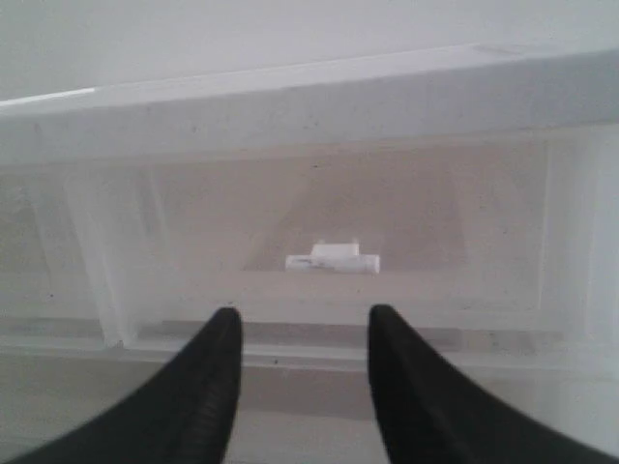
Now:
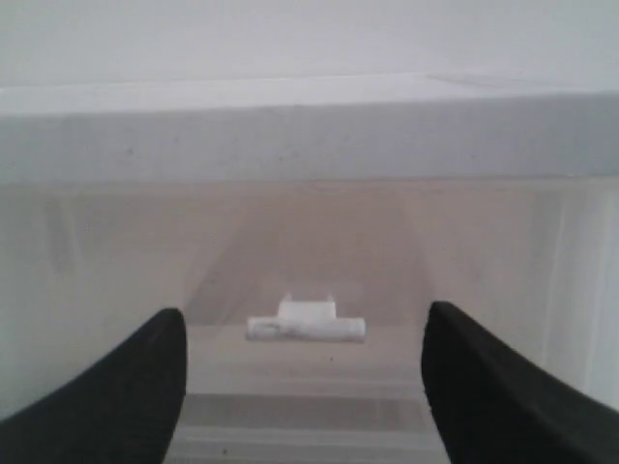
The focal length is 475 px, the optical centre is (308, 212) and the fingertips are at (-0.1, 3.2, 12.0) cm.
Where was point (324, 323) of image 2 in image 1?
[347, 259]
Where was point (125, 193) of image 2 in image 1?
[192, 162]
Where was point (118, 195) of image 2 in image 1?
[187, 164]
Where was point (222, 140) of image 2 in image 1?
[261, 115]
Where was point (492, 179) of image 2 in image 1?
[480, 133]
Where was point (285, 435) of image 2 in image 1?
[325, 353]
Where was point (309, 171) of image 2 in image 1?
[328, 136]
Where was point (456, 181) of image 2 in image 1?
[450, 136]
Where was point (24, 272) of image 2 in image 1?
[123, 225]
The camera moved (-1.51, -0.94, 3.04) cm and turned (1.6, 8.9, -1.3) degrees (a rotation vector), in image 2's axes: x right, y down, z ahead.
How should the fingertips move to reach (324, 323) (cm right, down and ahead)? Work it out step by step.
In image 1: (347, 259)
Lens distortion: small
With the camera's turn undone = (347, 259) rotated by (-1.6, -8.9, 1.3) degrees = (272, 272)
Disparity in x = 272 - 324 = -52 px
Pixels from centre = 272 - 308 = -36 px
Depth = (focal length * move right - pixels from centre * move ahead) / disparity = (475 * (-1.51) - (-36) * 3.04) / (-52) = (-717.25 - (-109.44)) / (-52) = -607.81 / (-52) = 11.7 cm
Right of the camera = (x - centre x) * depth / focal length = (324 - 308) * 11.7 / 475 = 0.4 cm
Down from the camera = (y - centre y) * depth / focal length = (323 - 212) * 11.7 / 475 = 2.7 cm
Offset = (right, down, depth) - fingertips = (0.4, 2.7, 11.7) - (-0.1, 3.2, 12.0) = (0.5, -0.5, -0.3) cm
If I closed now, would that point be between the fingertips? yes
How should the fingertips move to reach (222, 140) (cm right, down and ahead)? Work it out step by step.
In image 1: (261, 115)
Lens distortion: small
With the camera's turn undone = (261, 115) rotated by (-1.6, -8.9, 1.3) degrees = (187, 124)
Disparity in x = 187 - 222 = -35 px
Pixels from centre = 187 - 308 = -121 px
Depth = (focal length * move right - pixels from centre * move ahead) / disparity = (475 * (-1.51) - (-121) * 3.04) / (-35) = (-717.25 - (-367.84)) / (-35) = -349.41 / (-35) = 10.0 cm
Right of the camera = (x - centre x) * depth / focal length = (222 - 308) * 10.0 / 475 = -1.8 cm
Down from the camera = (y - centre y) * depth / focal length = (140 - 212) * 10.0 / 475 = -1.5 cm
Offset = (right, down, depth) - fingertips = (-1.8, -1.5, 10.0) - (-0.1, 3.2, 12.0) = (-1.7, -4.7, -2.0) cm
If I closed now, would that point be between the fingertips? no
